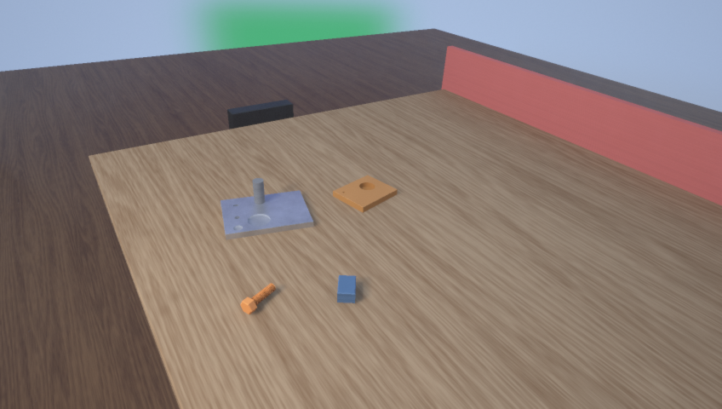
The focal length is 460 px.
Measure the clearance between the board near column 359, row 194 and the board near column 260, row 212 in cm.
5.9

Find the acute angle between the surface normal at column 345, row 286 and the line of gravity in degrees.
0

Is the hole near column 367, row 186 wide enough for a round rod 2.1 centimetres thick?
yep

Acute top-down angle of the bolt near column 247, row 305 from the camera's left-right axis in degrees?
56

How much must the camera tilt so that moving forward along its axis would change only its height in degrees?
58

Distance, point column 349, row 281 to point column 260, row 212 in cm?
23.7

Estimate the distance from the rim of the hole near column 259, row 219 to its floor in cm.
0.4

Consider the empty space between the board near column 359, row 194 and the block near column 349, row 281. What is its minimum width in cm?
19.2

